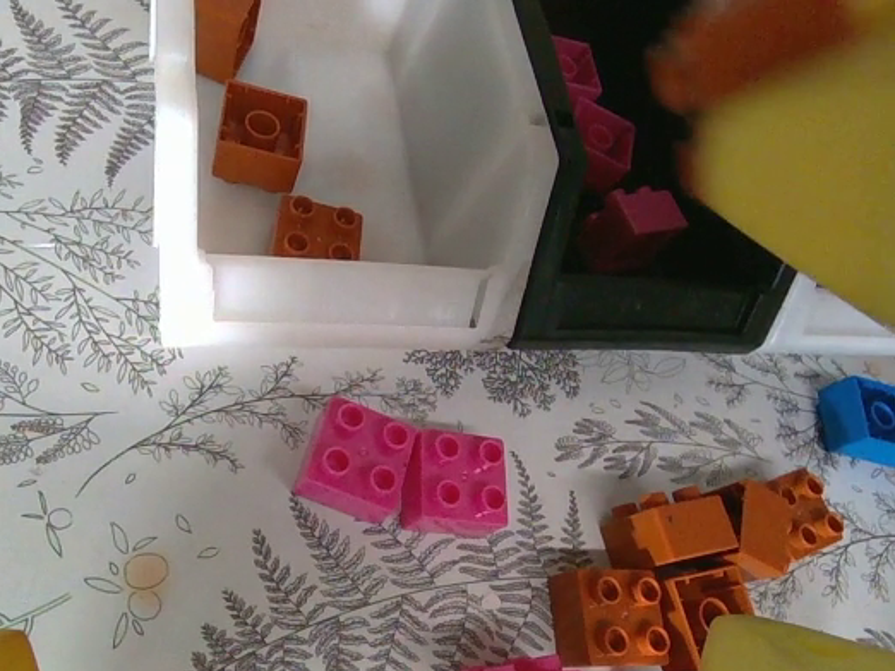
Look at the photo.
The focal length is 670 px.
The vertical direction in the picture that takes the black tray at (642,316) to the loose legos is down.
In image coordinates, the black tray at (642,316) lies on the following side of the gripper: right.
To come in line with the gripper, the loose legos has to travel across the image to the left.
